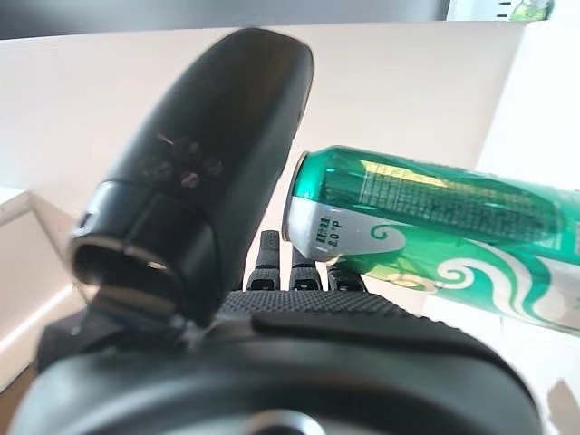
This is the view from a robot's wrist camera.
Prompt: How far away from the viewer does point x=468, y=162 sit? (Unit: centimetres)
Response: About 29.4 cm

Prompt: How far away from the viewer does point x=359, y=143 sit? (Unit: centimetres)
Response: About 31.9 cm

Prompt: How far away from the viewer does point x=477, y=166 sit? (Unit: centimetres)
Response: About 29.2 cm

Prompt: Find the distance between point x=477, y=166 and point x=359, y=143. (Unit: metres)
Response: About 0.124 m

